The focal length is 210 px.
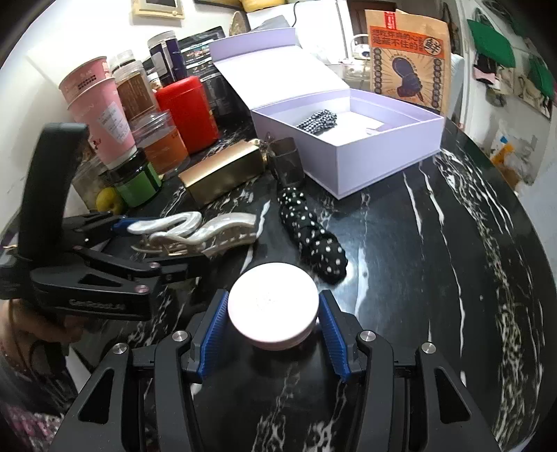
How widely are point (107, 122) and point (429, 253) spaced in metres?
0.406

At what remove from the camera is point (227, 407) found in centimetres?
10.5

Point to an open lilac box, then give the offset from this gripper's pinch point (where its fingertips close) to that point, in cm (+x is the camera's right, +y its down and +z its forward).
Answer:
(379,156), offset (11.1, -12.2, 6.7)

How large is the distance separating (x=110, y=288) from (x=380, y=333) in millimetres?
161

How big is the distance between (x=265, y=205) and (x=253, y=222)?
0.180 feet

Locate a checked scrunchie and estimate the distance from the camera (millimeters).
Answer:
(319, 120), 310 millimeters

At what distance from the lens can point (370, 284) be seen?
0.473 ft

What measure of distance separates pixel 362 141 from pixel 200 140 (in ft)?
1.034

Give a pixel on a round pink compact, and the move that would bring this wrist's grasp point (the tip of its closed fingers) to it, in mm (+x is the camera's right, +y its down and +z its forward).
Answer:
(273, 317), offset (-2, 4, -27)

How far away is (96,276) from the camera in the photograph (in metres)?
0.086

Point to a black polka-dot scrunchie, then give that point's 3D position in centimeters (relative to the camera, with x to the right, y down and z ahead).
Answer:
(312, 238), at (2.8, 0.1, 15.8)

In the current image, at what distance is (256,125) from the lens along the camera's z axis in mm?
329

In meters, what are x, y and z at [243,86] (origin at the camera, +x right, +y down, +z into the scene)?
(-0.058, -0.285, 0.330)

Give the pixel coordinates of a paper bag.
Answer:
(407,59)

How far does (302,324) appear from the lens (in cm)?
9.8

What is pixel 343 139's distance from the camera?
0.295 m

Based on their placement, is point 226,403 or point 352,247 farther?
point 352,247

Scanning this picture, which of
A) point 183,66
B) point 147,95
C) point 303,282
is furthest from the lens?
point 183,66

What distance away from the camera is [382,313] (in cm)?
12.8

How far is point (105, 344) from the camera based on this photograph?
0.145 metres

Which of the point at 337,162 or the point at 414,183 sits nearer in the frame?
the point at 337,162

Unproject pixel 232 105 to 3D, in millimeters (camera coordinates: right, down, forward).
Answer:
(-100, -315, 437)
